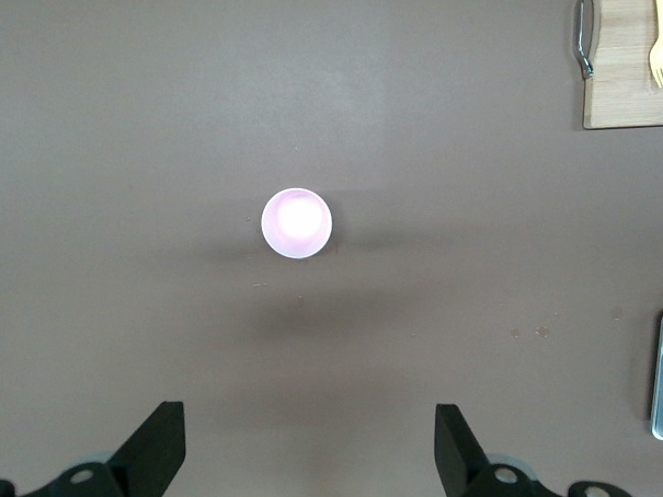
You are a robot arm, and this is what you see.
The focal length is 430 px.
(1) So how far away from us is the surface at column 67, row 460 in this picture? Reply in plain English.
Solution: Relative to the camera, the surface at column 67, row 460 sits at a depth of 0.605 m.
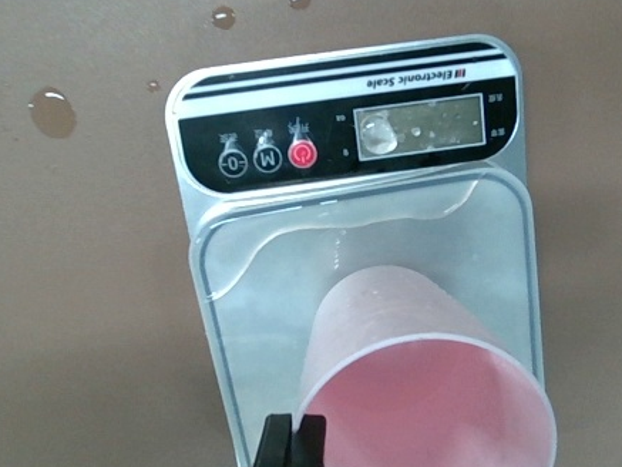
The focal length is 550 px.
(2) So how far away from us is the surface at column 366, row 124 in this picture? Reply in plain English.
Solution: Relative to the camera, the surface at column 366, row 124 sits at a depth of 0.223 m.
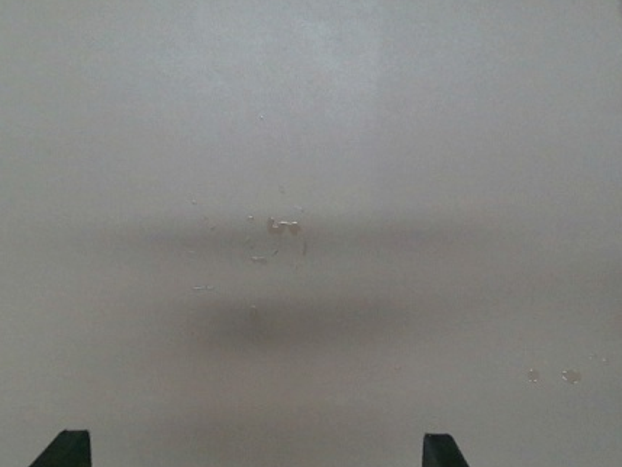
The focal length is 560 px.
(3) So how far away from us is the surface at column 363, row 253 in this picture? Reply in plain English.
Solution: Relative to the camera, the surface at column 363, row 253 sits at a depth of 0.565 m.
